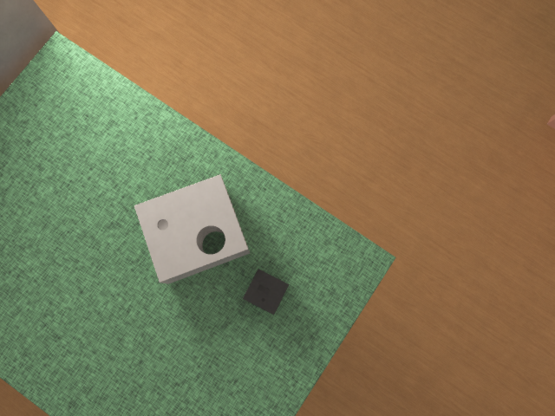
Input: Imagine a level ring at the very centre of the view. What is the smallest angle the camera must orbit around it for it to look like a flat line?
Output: about 79°
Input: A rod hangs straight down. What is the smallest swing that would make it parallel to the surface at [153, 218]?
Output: about 89°
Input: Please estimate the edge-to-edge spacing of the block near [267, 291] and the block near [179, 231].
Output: about 0.036 m
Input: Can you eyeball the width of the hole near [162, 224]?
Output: about 0.019 m
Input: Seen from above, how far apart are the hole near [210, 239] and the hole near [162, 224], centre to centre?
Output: about 0.089 m
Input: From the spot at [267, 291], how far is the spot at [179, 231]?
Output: about 0.186 m
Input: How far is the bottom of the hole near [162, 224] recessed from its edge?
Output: about 0.006 m
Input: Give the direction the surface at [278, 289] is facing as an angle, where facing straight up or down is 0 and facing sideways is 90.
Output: about 0°
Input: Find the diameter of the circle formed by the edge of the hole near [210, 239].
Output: about 0.050 m
